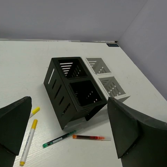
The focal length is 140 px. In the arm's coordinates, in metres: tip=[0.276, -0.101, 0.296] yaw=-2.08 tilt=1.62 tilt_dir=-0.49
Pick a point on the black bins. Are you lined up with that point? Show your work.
Black bins: at (57, 88)
Going straight down, the gripper lands at: (30, 160)
Gap right in the image ≈ 0.029 m
Gap up in the image ≈ 0.181 m
Image right, in the arm's axes = (cos(yaw), sin(yaw)) = (cos(-2.08), sin(-2.08)) = (-0.487, -0.873)
Image up, in the arm's axes = (-sin(yaw), cos(yaw)) = (0.873, -0.487)
Move = gap right * image right + gap up * image up = 0.029 * (-0.487, -0.873) + 0.181 * (0.873, -0.487) = (0.144, -0.113) m
New position = tip + move = (0.276, -0.101) + (0.144, -0.113) = (0.420, -0.214) m
Length of the move = sqrt(0.144^2 + (-0.113)^2) = 0.183 m
Lined up (within 0.02 m)? 0.183 >= 0.02, so no
